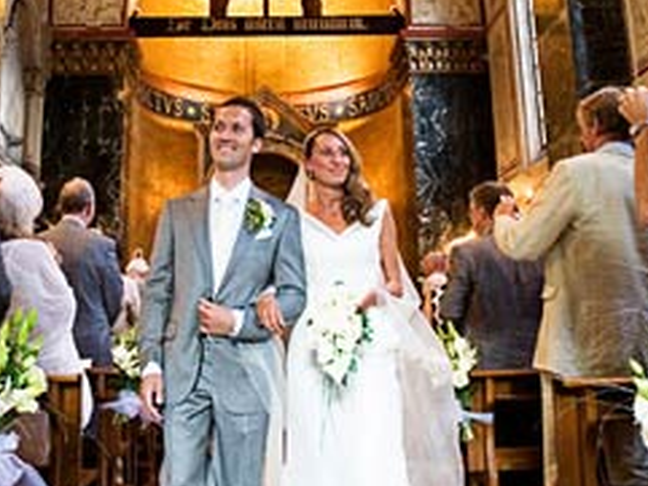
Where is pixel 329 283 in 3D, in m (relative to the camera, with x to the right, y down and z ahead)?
(0.01, 0.13, 3.01)

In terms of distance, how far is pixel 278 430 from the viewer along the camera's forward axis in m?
3.16

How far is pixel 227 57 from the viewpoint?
15156 millimetres

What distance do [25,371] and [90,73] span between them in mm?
9796

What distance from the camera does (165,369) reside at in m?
2.79

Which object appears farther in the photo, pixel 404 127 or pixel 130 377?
pixel 404 127

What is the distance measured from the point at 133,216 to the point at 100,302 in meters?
7.57

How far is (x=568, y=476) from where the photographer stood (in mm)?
2847

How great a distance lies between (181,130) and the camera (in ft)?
45.7

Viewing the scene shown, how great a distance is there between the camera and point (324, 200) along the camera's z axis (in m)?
3.17

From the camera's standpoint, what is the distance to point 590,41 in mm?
7591

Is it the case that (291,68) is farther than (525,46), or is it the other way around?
(291,68)

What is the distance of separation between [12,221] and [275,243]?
1.39 m

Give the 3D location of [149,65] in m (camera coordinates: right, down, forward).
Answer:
(-3.08, -3.12, 13.93)

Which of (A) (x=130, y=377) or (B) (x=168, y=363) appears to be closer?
(B) (x=168, y=363)

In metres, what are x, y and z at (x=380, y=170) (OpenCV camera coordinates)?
(0.89, -1.24, 13.82)

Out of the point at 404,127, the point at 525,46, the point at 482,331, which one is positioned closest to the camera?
the point at 482,331

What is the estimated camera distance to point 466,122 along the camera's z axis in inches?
461

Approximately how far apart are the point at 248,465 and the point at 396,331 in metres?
0.73

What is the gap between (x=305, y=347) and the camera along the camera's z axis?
302cm

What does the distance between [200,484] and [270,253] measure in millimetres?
771

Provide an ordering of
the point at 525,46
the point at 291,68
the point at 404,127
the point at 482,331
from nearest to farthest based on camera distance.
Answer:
1. the point at 482,331
2. the point at 525,46
3. the point at 404,127
4. the point at 291,68

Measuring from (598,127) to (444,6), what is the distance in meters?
9.15
